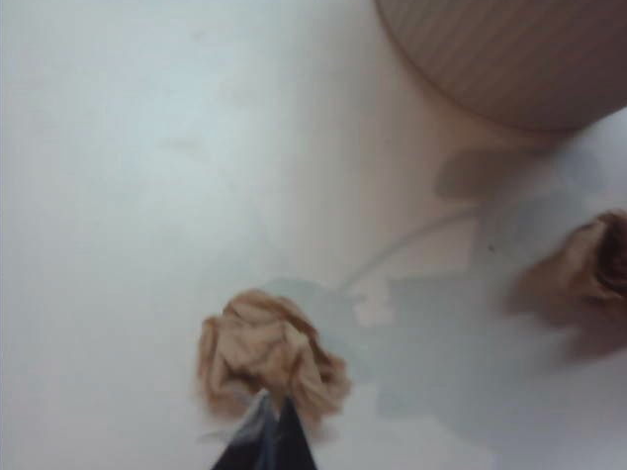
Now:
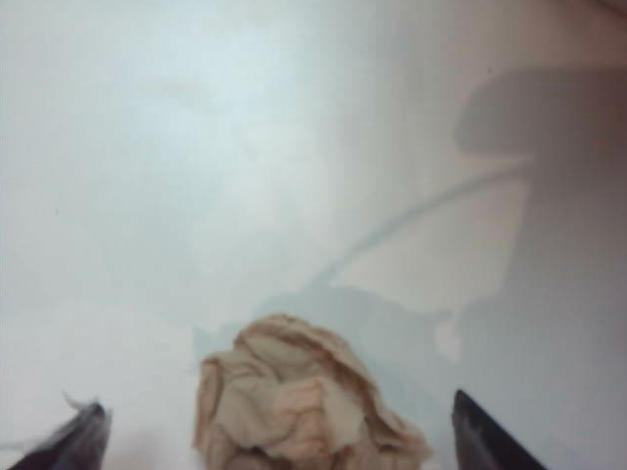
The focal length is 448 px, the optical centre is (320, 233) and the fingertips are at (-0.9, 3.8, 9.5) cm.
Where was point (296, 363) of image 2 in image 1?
[265, 319]
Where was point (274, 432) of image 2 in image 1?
[254, 355]
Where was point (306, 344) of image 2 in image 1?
[272, 307]
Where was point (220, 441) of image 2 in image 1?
[218, 365]
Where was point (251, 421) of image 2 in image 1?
[239, 349]
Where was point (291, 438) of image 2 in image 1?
[264, 361]
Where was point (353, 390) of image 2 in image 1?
[302, 332]
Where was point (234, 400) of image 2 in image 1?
[228, 339]
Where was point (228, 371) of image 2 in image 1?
[221, 326]
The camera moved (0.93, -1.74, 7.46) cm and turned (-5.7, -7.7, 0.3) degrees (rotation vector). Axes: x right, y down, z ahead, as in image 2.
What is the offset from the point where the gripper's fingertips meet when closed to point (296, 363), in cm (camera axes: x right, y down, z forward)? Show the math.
In image 1: (265, 319)
Lens distortion: small
Corrected for the turn = (265, 319) rotated by (5.7, 7.7, -0.3) degrees = (326, 273)
Disparity in y = 273 - 363 = -90 px
Pixels from centre = 273 - 233 = 40 px
Depth = (focal length * move down - pixels from centre * move ahead) / disparity = (448 * (-1.74) - 40 * 7.46) / (-90) = (-779.52 - 298.4) / (-90) = -1077.92 / (-90) = 12.0 cm
Right of the camera = (x - centre x) * depth / focal length = (296 - 320) * 12.0 / 448 = -0.6 cm
Down from the camera = (y - centre y) * depth / focal length = (363 - 233) * 12.0 / 448 = 3.5 cm
Offset = (right, down, depth) - fingertips = (-0.6, 3.5, 12.0) - (-0.9, 3.8, 9.5) = (0.3, -0.3, 2.5) cm
Between the fingers? no
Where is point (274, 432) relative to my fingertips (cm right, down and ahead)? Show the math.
In image 1: (254, 355)
Lens distortion: small
Corrected for the turn = (254, 355) rotated by (5.7, 7.7, -0.3) degrees = (316, 307)
Disparity in y = 307 - 432 = -125 px
Pixels from centre = 307 - 233 = 74 px
Depth = (focal length * move down - pixels from centre * move ahead) / disparity = (448 * (-1.74) - 74 * 7.46) / (-125) = (-779.52 - 552.04) / (-125) = -1331.56 / (-125) = 10.7 cm
Right of the camera = (x - centre x) * depth / focal length = (274 - 320) * 10.7 / 448 = -1.1 cm
Down from the camera = (y - centre y) * depth / focal length = (432 - 233) * 10.7 / 448 = 4.8 cm
Offset = (right, down, depth) - fingertips = (-1.1, 4.8, 10.7) - (-0.9, 3.8, 9.5) = (-0.2, 1.0, 1.2) cm
Between the fingers? maybe
